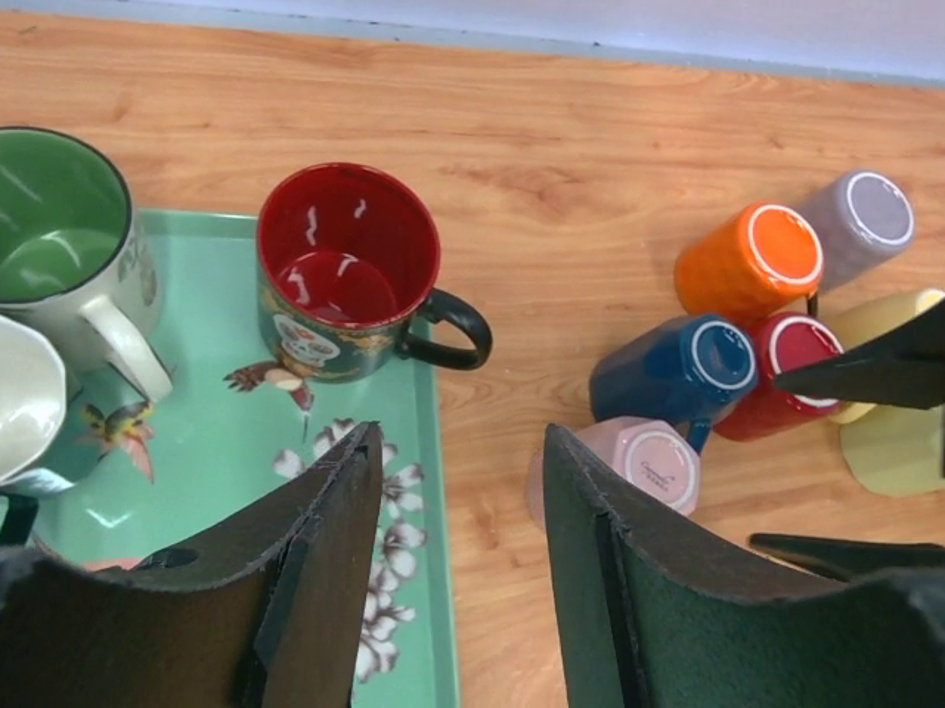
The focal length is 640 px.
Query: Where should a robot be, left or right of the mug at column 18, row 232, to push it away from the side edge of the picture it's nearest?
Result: Left.
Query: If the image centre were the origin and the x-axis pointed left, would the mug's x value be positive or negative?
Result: Positive.
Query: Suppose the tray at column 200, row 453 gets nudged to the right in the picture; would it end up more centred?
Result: Yes.
